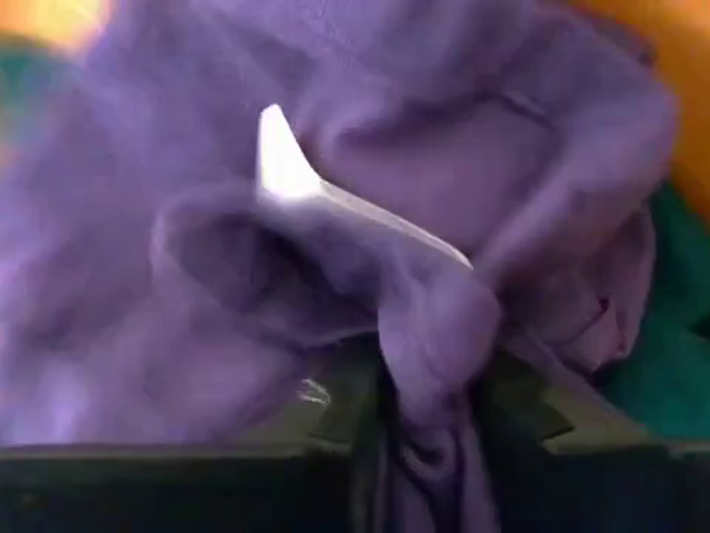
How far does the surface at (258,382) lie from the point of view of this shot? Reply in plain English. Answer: The depth of the surface at (258,382) is 9.9 cm.
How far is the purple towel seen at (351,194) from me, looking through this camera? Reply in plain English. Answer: From the viewpoint of this photo, the purple towel seen at (351,194) is 9.2 cm away.
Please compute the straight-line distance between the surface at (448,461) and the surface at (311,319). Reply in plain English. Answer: The actual distance between the surface at (448,461) and the surface at (311,319) is close to 4.0 cm.
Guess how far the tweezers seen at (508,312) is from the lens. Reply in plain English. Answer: I can't see the tweezers here.
